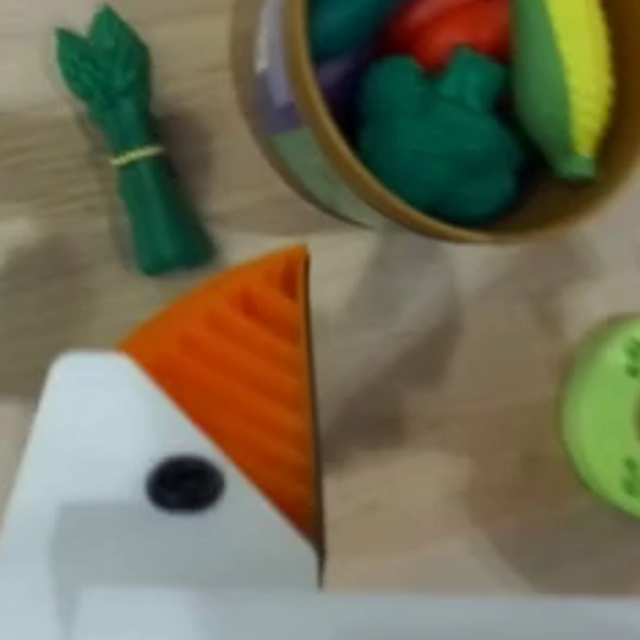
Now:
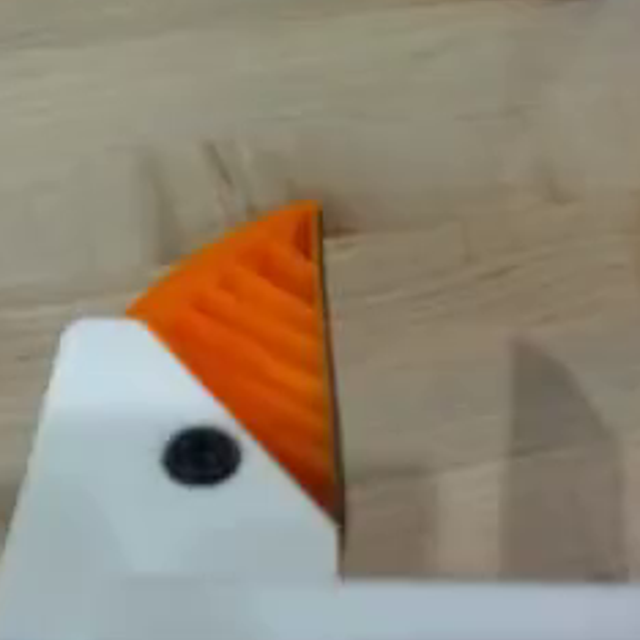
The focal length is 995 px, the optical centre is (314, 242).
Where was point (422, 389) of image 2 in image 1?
out of view
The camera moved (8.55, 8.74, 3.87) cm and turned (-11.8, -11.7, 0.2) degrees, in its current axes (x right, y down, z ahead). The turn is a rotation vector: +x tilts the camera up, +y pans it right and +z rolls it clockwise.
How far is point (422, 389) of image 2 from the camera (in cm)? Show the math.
In image 1: out of view, so can't triangulate
Depth by eye ~ 38.5 cm
